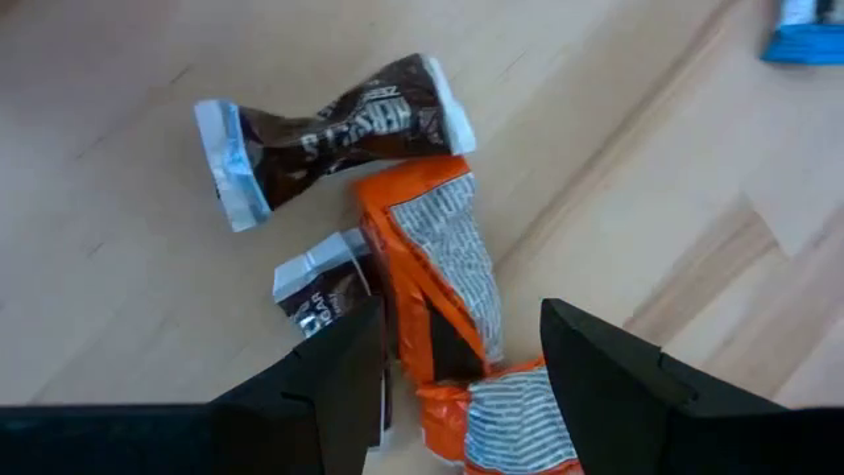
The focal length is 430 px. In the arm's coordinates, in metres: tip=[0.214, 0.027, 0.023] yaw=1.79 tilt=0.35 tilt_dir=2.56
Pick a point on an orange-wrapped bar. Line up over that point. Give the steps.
Orange-wrapped bar: pixel (442, 285)
Spot straight below the gripper: (453, 306)
Error right in the image: about -0.003 m
Error up in the image: about 0.006 m
Image right, in the arm's axes = (cos(yaw), sin(yaw)) = (cos(1.79), sin(1.79)) = (-0.217, 0.976)
Image up, in the arm's axes = (-sin(yaw), cos(yaw)) = (-0.976, -0.217)
Move = error right * image right + error up * image up = -0.003 * (-0.217, 0.976) + 0.006 * (-0.976, -0.217) = (-0.005, -0.004) m
New position = tip + move = (0.214, 0.027) + (-0.005, -0.004) = (0.209, 0.023) m
Length of the move = sqrt((-0.005)^2 + (-0.004)^2) = 0.006 m
Lined up already (within 0.02 m)? 0.006 < 0.02, so yes
